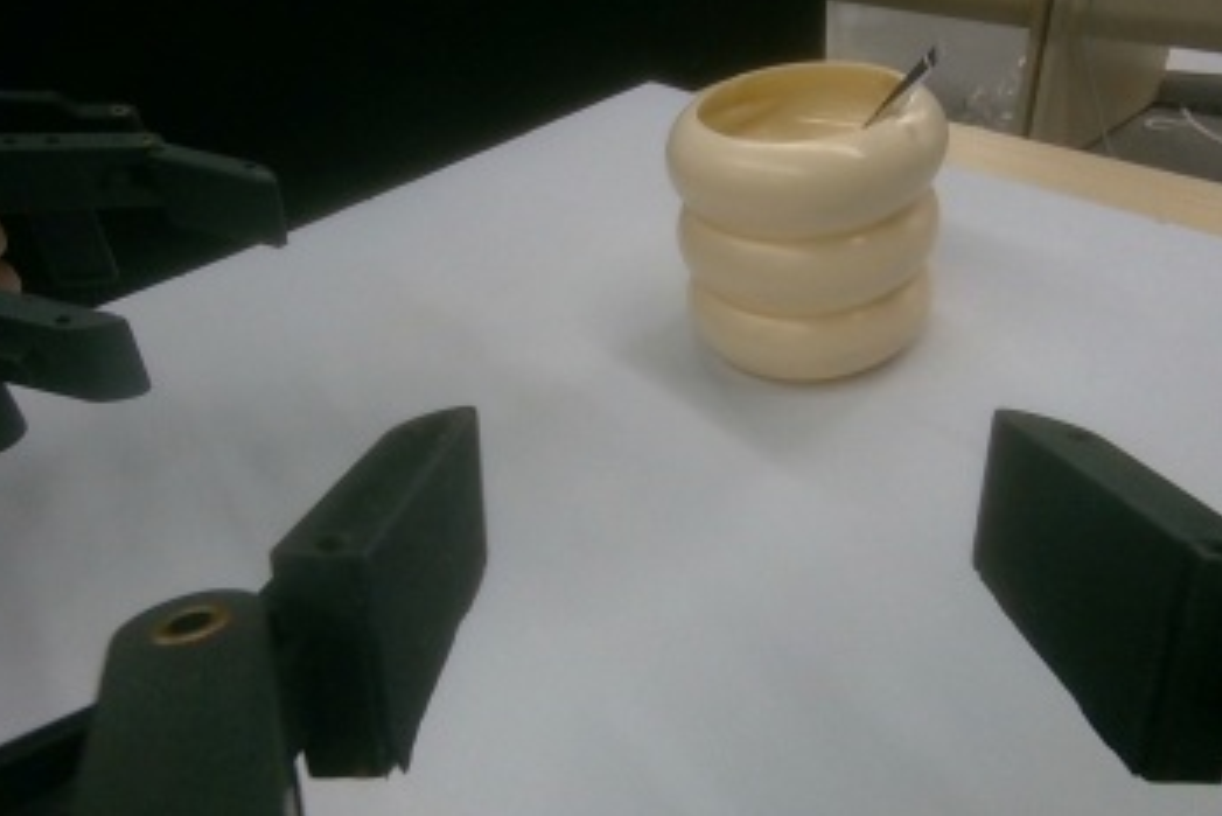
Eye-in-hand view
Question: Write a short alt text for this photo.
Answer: A glossy cream container with a thin item sticking out of it stands on a white surface, with dark gripper jaws in the foreground.

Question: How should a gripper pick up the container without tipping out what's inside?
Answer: Grip it gently around its sides and keep it upright while lifting.

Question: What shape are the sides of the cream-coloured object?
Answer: Three stacked, rounded rings

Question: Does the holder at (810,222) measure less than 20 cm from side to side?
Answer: Yes.

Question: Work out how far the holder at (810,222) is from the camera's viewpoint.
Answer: Around 26.0 cm.

